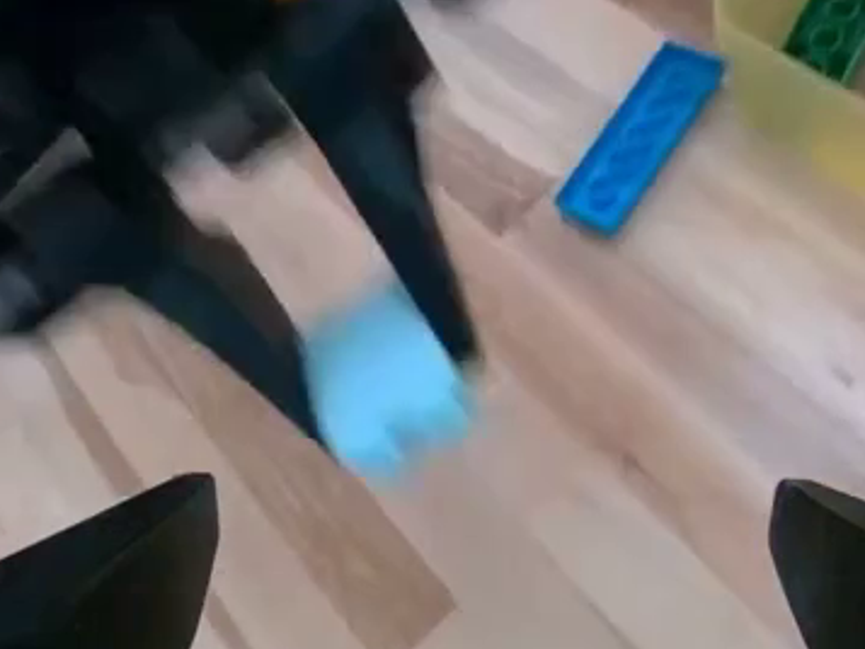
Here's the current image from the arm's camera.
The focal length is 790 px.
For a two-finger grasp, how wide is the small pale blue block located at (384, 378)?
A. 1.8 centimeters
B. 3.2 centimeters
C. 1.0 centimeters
B
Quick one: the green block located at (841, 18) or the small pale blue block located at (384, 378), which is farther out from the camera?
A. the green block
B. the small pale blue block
A
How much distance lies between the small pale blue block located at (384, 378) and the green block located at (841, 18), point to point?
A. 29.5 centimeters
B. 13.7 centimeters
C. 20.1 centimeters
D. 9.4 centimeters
A
